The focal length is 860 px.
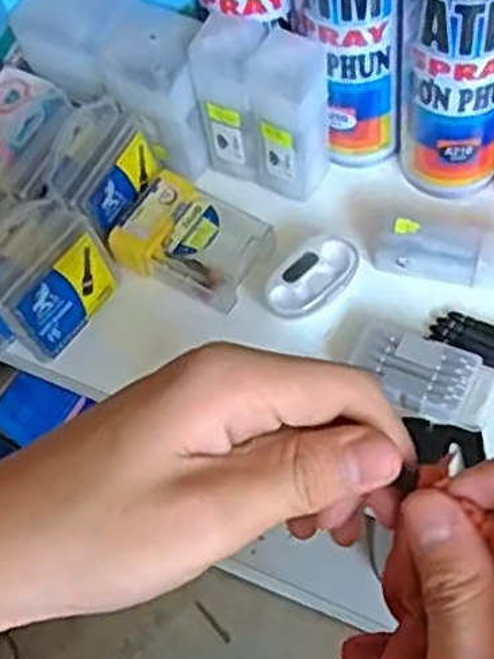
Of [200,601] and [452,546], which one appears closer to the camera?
[452,546]

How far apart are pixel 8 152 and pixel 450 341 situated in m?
0.285

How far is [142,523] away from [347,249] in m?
0.333

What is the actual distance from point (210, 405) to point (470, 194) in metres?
0.377

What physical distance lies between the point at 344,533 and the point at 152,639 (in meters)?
0.578

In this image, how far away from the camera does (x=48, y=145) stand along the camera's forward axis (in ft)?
1.805

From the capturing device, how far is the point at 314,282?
1.713 ft

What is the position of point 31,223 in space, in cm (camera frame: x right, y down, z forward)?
(-11.9, -5.7, 50.9)

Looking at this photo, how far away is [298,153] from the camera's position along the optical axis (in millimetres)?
535

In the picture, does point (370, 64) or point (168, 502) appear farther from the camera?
point (370, 64)

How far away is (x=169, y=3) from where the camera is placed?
1.878ft

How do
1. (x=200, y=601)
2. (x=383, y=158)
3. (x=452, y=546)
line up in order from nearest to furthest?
(x=452, y=546) → (x=383, y=158) → (x=200, y=601)

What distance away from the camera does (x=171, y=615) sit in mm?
793

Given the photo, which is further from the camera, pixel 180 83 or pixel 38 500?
pixel 180 83

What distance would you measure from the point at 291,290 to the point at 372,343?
6.1 cm

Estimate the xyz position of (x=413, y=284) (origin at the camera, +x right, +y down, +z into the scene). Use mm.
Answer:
(101, -27, 521)

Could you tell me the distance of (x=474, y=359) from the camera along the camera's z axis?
0.483 m

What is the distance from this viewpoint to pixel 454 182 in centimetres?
55.9

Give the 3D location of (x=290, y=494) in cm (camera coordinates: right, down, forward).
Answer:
(1.2, 4.7, 23.9)

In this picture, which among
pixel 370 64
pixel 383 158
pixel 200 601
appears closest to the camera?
pixel 370 64

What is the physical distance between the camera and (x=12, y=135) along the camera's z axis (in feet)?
1.813

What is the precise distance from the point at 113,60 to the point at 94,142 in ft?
0.160

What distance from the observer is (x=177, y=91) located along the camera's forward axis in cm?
53.6
